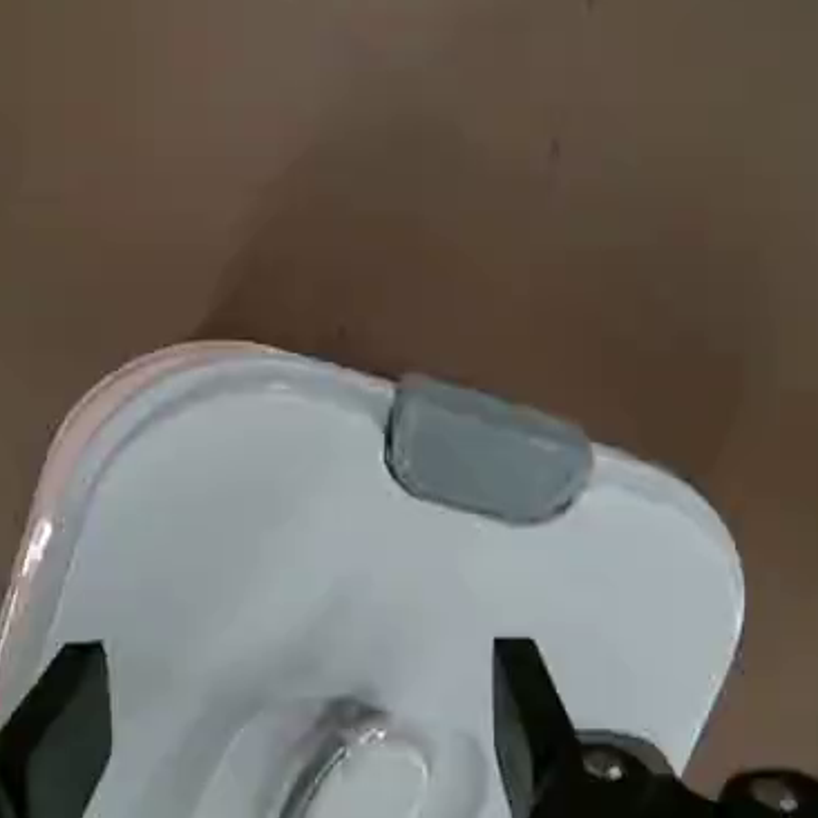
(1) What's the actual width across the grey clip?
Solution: Close to 1.4 in.
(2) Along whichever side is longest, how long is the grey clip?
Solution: It measures roughly 2.6 in.
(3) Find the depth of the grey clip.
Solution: It's 10.6 in away.
